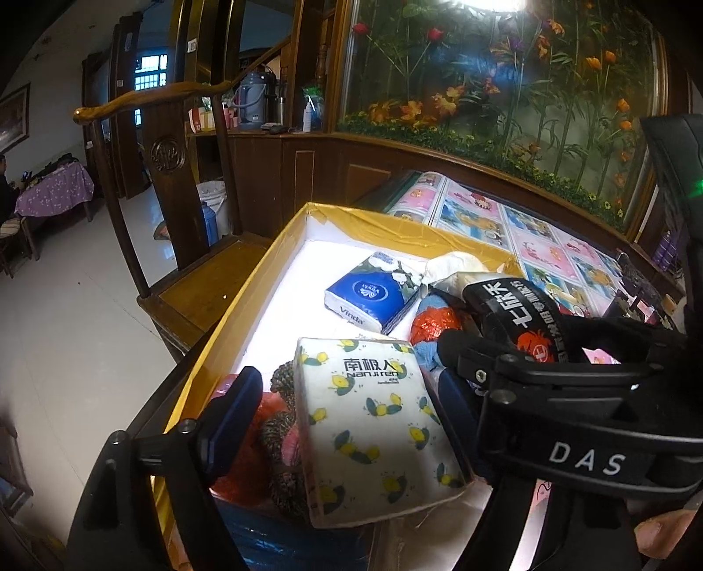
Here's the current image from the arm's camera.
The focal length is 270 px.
In camera coordinates, the spot at pixel (x=533, y=215) has a depth of 22.2 inches.
Measured point to point, the spot at pixel (x=501, y=214) and the spot at pixel (x=314, y=489) are 24.4 inches apart.
From the viewpoint of this photo, the spot at pixel (x=501, y=214) is 20.4 inches away.
The spot at pixel (x=480, y=125) lies at roughly 40.5 inches from the camera.
The spot at pixel (x=276, y=273) lies at roughly 8.6 inches from the camera.
When the spot at pixel (x=366, y=384) and the spot at pixel (x=314, y=489) are compared by distance to the camera, the closer is the spot at pixel (x=314, y=489).
